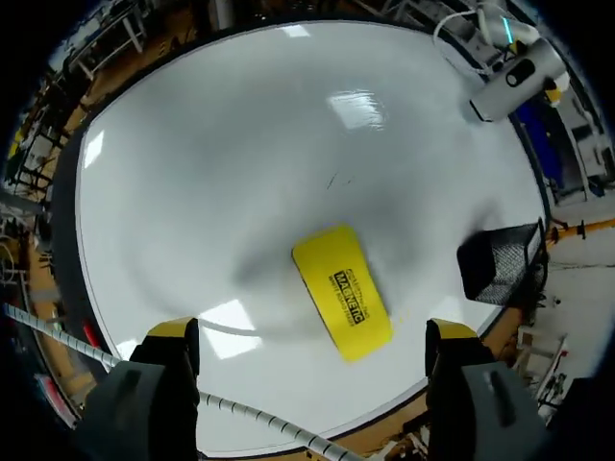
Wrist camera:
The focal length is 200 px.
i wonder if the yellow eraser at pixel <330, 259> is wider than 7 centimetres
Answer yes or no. No
